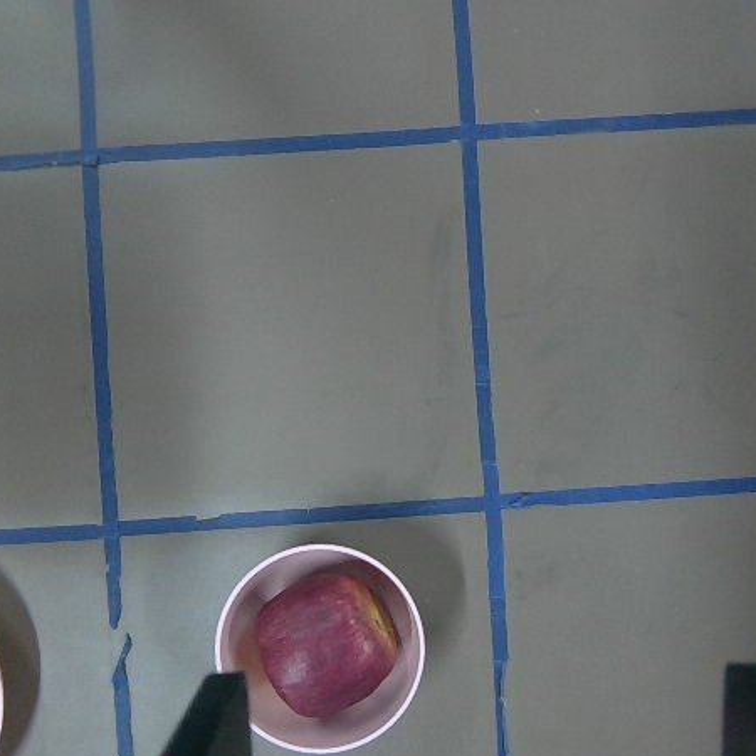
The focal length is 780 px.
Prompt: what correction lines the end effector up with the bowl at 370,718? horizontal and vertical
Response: 4.6 centimeters left, then 16.1 centimeters down.

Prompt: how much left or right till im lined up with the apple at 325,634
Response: 7.2 centimeters left.

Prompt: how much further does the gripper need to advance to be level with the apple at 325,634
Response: About 28.4 centimeters.

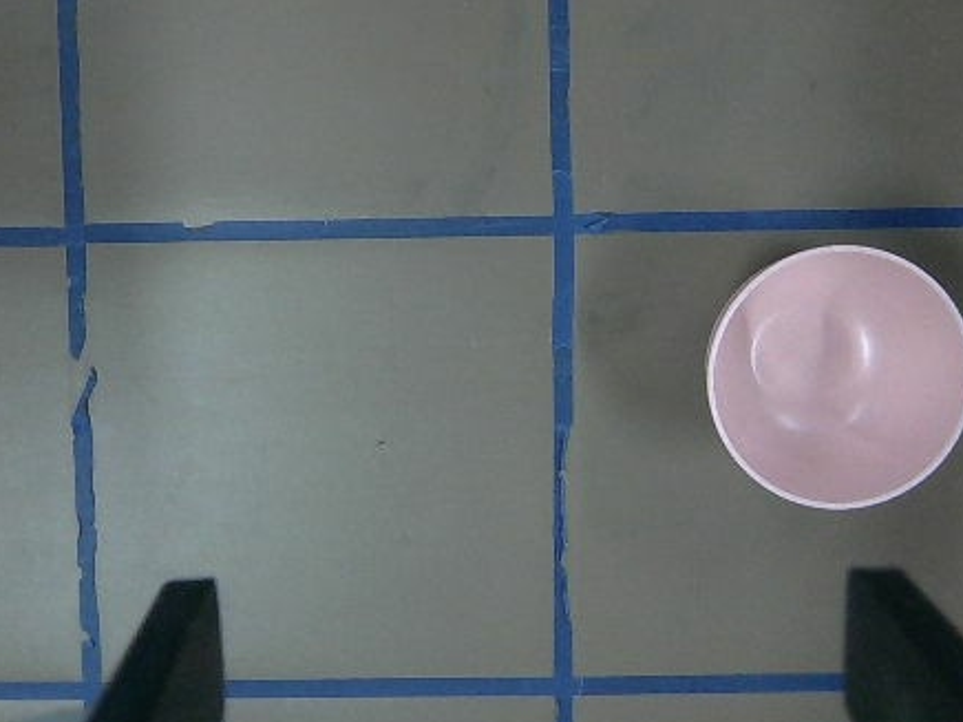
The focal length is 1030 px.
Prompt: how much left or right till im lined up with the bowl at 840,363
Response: 17.9 centimeters right.

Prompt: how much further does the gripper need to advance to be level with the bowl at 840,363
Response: About 34.9 centimeters.

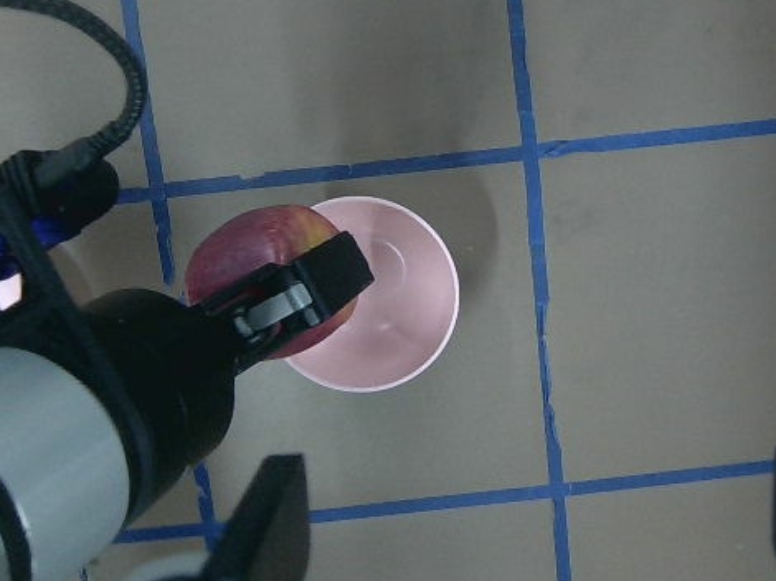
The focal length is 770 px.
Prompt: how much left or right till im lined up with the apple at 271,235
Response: 10.8 centimeters left.

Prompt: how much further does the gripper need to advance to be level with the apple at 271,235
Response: About 18.9 centimeters.

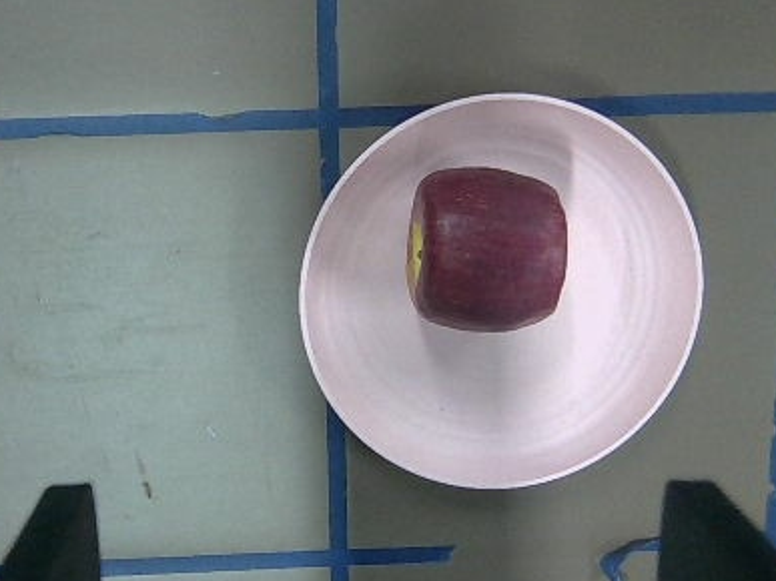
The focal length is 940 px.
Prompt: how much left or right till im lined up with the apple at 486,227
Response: 5.8 centimeters right.

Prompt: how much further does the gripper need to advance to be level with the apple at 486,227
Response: About 24.8 centimeters.

